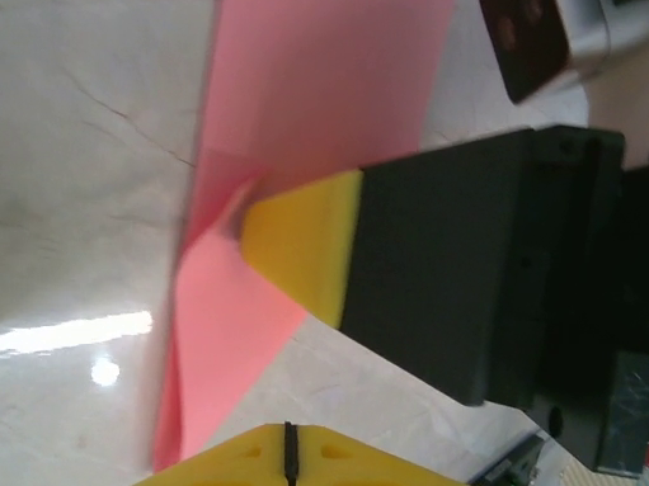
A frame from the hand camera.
The estimated depth of the paper at x=314, y=85 from the camera is 146 millimeters.
The difference in camera distance, point x=337, y=126 minus point x=564, y=275, is 45 millimeters.
Along the camera's viewing axis, point x=553, y=418 is 110 millimeters out.
The front-to-back separation from point x=142, y=66 back to point x=516, y=55 is 45 millimeters.
The paper at x=314, y=85 and point x=142, y=66 sit about 54 millimeters from each other.
From the viewpoint of this photo, point x=173, y=371 is 136 millimeters away.
The camera depth at point x=624, y=199 is 111 millimeters.
